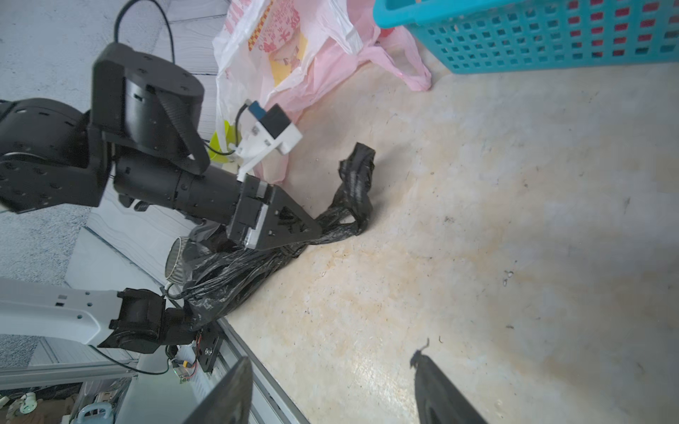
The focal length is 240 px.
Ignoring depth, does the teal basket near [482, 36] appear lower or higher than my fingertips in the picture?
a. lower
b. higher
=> b
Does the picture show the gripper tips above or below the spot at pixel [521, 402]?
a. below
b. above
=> b
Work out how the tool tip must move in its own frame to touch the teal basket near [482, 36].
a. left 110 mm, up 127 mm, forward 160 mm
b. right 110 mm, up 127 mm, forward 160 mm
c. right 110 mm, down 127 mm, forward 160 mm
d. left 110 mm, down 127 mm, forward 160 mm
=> b
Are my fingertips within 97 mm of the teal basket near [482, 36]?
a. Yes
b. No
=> b
